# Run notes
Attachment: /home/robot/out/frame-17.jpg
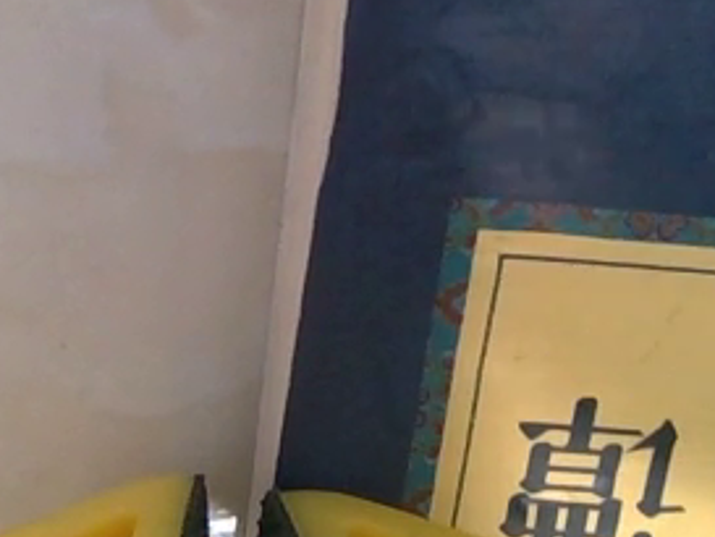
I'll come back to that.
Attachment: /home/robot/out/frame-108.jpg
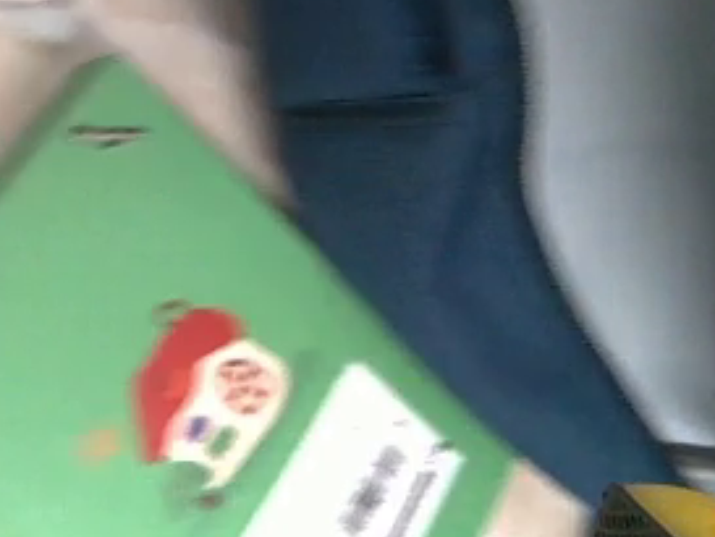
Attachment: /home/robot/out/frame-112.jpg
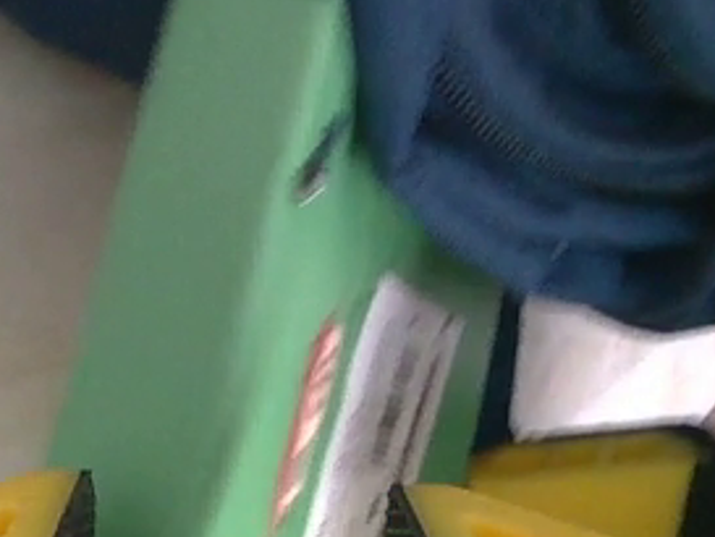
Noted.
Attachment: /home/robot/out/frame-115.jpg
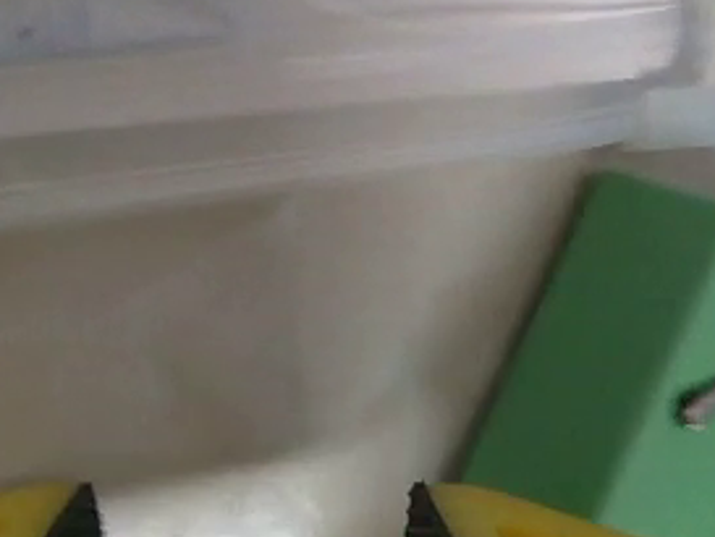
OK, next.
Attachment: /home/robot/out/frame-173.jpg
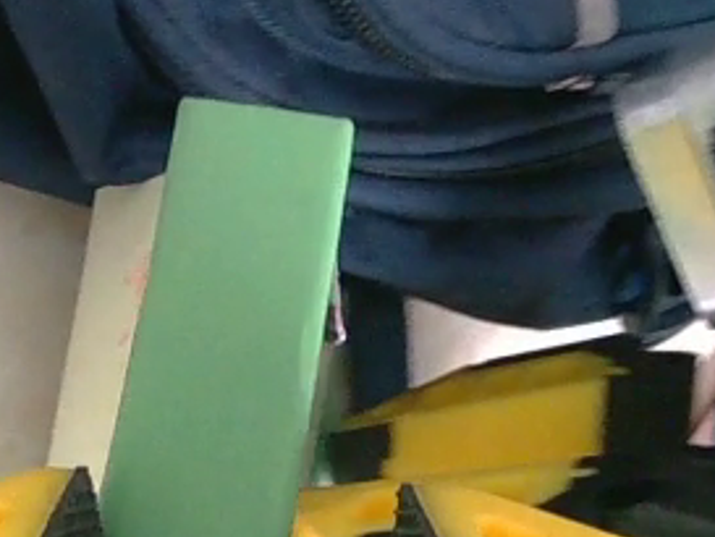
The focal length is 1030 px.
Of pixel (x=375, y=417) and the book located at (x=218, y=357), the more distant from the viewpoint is pixel (x=375, y=417).
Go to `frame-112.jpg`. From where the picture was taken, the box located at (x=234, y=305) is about 9.9cm away.
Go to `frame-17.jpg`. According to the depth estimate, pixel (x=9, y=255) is 8.6cm from the camera.
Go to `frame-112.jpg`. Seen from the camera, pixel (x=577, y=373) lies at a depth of 29.0cm.
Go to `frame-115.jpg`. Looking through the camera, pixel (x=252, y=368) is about 9.7cm away.
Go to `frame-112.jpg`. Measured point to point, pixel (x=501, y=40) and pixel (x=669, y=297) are 8.7cm apart.
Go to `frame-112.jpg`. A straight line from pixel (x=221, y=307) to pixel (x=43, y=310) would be 6.6cm long.
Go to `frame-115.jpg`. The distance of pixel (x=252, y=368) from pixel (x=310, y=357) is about 0.6cm.
